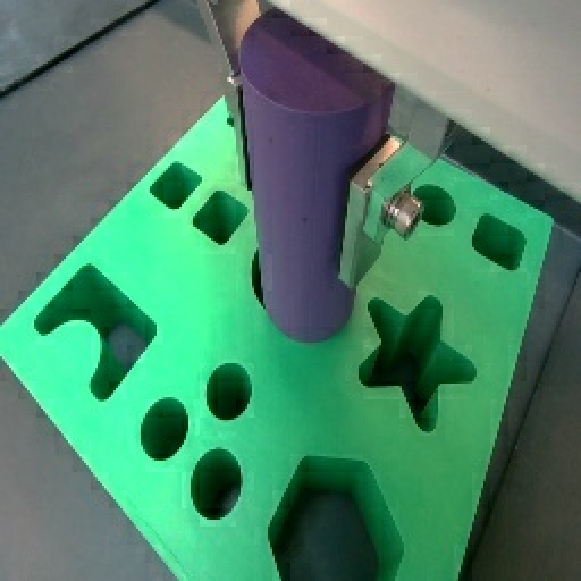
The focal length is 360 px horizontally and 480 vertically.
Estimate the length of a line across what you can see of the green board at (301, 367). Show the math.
True span ~ 24.6 cm
Edges: (34, 295), (498, 420)
Span in pixels = sqrt((498 - 34)**2 + (420 - 295)**2) = 481 px
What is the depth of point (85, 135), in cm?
34.2
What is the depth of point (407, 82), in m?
0.076
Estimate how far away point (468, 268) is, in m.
0.197
